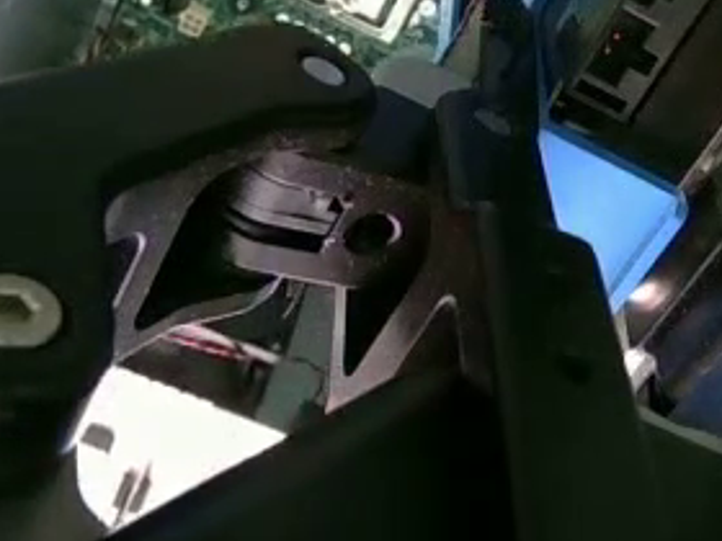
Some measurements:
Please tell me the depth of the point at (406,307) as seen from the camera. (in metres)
0.107 metres
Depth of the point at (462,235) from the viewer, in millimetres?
98 millimetres
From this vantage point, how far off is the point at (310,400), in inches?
15.4 inches
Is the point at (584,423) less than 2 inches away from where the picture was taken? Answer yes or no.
no
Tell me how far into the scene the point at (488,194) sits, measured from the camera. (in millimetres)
102 millimetres
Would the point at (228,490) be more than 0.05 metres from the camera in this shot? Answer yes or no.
yes
